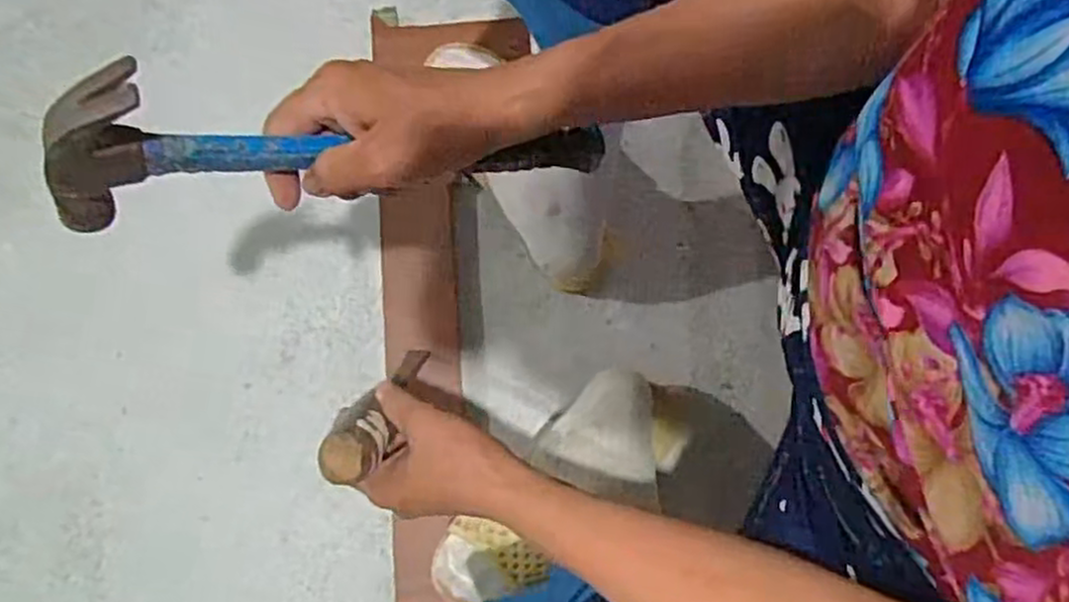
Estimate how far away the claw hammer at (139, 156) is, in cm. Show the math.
Edges: (52, 199), (602, 131)
Physical size across the view ≈ 27.6 cm
Size in pixels = sqrt((602 - 52)^2 + (199 - 131)^2) = 554 px
Focal length ≈ 760 px
Distance = focal length * physical size / size in pixels = 760 * 27.6 / 554 = 37.9 cm
